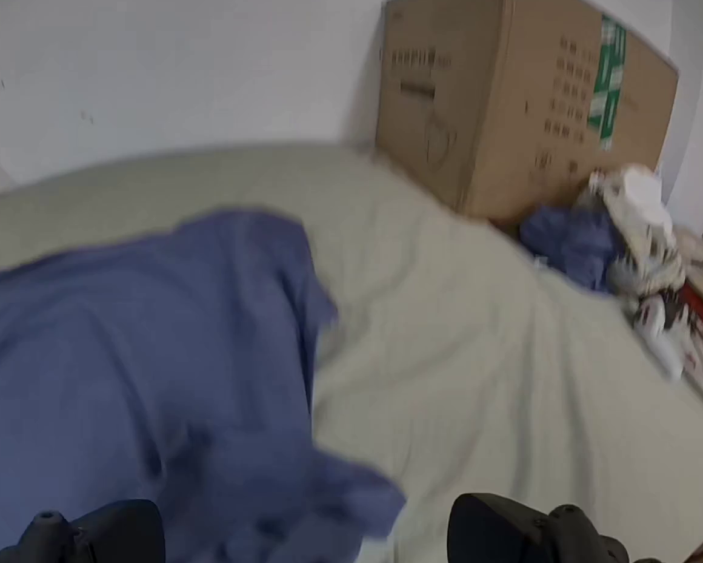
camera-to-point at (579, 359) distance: 33.4 cm
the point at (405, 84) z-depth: 80.8 cm
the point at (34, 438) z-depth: 17.5 cm
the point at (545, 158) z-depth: 57.1 cm
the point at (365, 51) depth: 94.1 cm
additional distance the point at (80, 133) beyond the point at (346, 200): 22.5 cm
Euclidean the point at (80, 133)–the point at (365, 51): 93.0 cm
